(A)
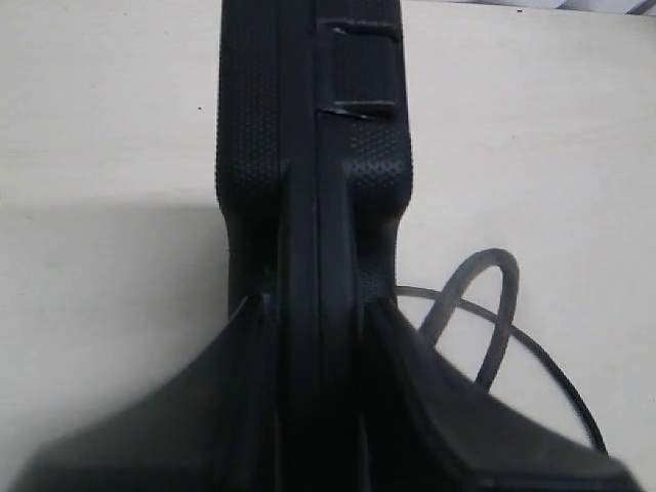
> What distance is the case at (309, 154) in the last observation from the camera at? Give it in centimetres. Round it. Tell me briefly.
About 12 cm from the camera.
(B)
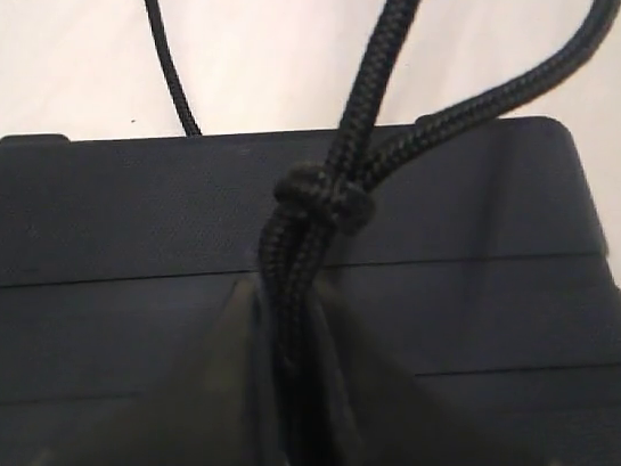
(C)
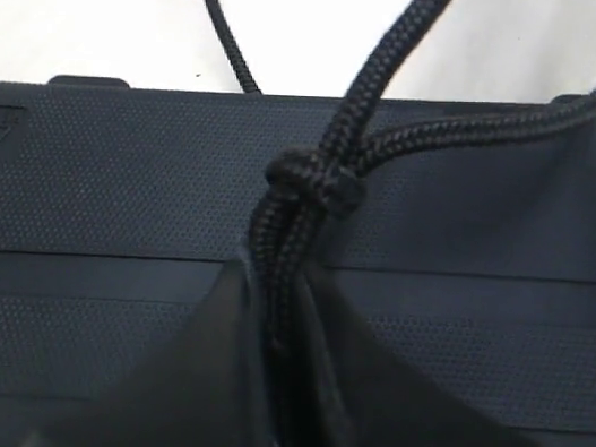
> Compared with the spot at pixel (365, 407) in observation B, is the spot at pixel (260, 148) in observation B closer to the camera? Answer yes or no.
No
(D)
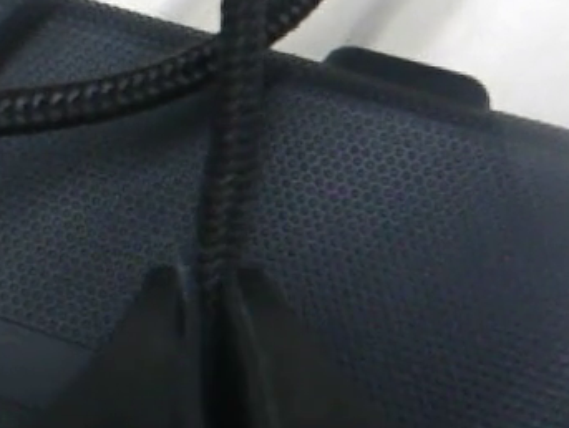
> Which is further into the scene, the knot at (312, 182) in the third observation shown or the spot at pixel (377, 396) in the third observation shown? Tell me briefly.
That would be the knot at (312, 182) in the third observation shown.
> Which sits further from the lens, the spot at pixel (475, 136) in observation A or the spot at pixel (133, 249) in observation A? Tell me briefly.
That's the spot at pixel (475, 136) in observation A.
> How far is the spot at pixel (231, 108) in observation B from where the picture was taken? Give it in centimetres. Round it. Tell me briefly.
The camera is 29 cm from the spot at pixel (231, 108) in observation B.
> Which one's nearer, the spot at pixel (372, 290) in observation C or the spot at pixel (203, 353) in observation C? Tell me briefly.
Looks like the spot at pixel (203, 353) in observation C.
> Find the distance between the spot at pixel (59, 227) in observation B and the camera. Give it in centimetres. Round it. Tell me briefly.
Close to 18 cm.
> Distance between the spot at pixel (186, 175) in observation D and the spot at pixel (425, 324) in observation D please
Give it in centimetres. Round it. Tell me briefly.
They're about 4 cm apart.
